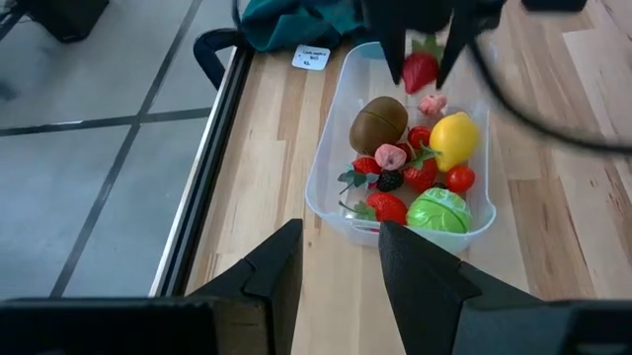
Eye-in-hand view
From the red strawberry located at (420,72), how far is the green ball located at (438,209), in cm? Roughly 10.8 cm
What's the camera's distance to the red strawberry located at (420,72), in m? Roughly 0.250 m
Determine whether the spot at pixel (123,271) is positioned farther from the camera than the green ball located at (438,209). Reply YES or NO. YES
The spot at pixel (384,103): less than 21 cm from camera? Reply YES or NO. NO
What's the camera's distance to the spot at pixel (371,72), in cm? Roughly 41.0 cm
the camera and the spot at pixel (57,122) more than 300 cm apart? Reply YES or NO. NO
